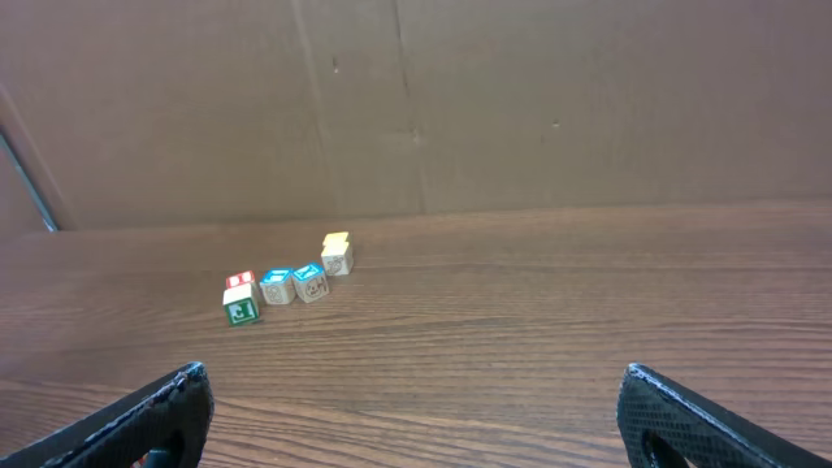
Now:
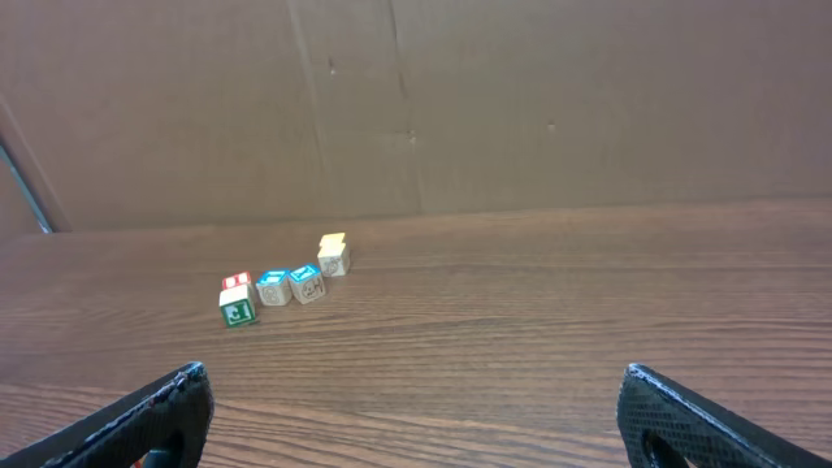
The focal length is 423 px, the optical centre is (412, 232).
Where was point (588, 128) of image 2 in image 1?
[592, 127]
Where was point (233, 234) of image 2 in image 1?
[236, 233]
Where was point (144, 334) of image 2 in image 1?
[148, 332]
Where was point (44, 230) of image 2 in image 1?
[49, 229]
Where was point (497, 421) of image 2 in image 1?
[500, 421]
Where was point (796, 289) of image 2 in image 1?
[802, 289]
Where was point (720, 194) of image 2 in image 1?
[725, 194]
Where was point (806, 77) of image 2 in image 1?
[813, 76]
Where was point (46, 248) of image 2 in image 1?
[50, 247]
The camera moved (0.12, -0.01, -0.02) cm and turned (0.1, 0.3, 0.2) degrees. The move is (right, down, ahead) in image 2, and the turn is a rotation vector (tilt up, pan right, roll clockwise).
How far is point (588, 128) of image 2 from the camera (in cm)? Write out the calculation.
Match in image 1: (592, 127)
Lens distortion: small
With the camera's turn undone = (592, 127) rotated by (-0.1, -0.3, -0.2) degrees = (589, 127)
Parallax in x = 589 - 588 = 1 px, too small to triangulate
Depth ~ 54.2 cm
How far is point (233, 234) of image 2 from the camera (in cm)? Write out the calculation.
Match in image 1: (236, 233)
Lens distortion: small
With the camera's turn undone = (236, 233) rotated by (-0.1, -0.3, -0.2) degrees = (233, 234)
Parallax in x = 233 - 233 = 0 px, too small to triangulate
Depth ~ 70.0 cm
